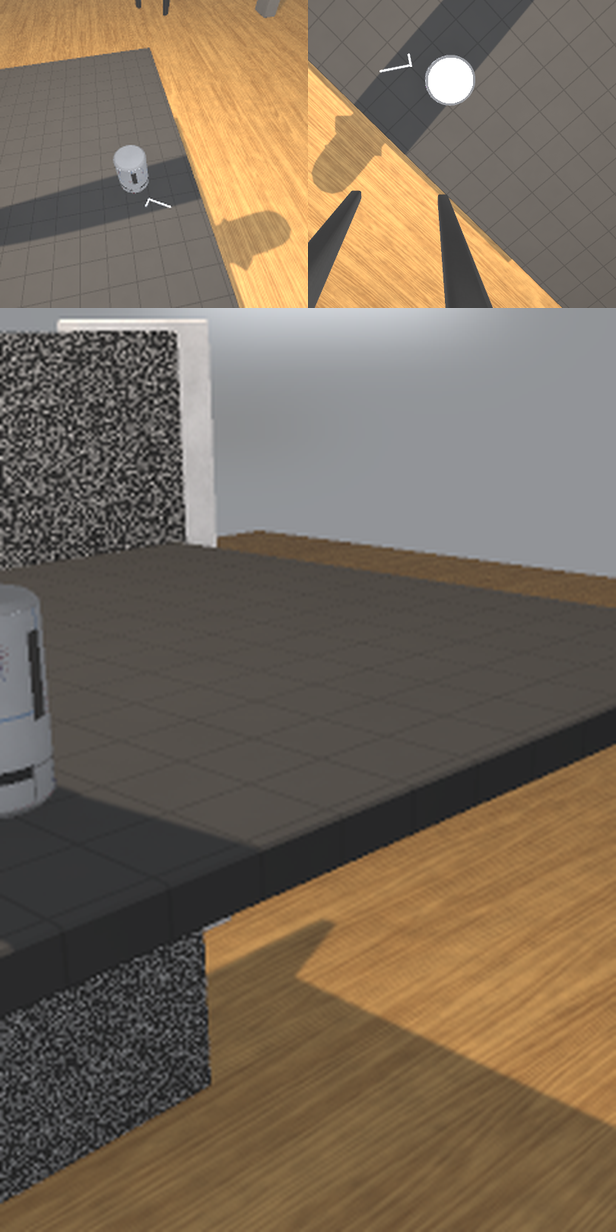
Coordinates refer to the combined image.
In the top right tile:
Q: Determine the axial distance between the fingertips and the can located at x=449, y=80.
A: 29.7 cm.
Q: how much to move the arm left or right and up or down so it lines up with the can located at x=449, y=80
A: 4.7 cm to the right, 3.1 cm up.
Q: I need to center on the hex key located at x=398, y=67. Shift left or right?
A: Left.
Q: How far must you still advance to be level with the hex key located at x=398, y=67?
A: 40.3 cm.
